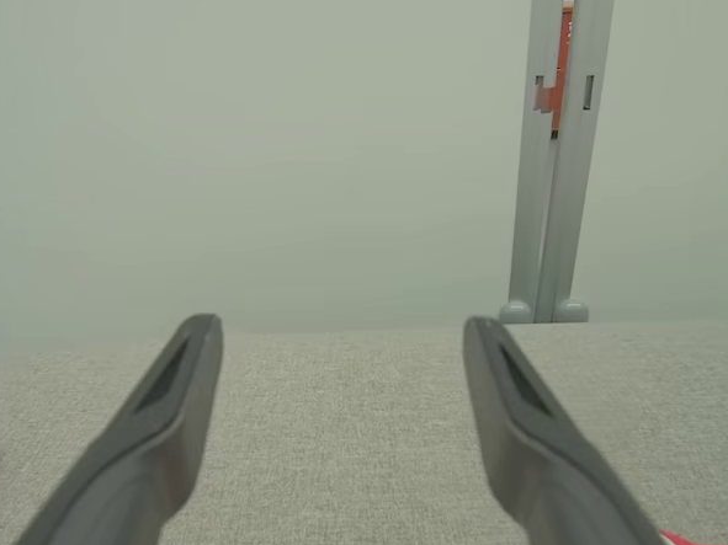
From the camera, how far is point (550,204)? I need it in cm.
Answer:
69.6 cm
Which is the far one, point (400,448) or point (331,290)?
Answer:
point (331,290)
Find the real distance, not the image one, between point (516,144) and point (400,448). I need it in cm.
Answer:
45.4 cm
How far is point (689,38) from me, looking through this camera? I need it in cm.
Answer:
62.8 cm
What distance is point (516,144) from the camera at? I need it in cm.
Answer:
66.6 cm
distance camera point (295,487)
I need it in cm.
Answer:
27.8 cm
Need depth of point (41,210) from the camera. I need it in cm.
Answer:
68.2 cm
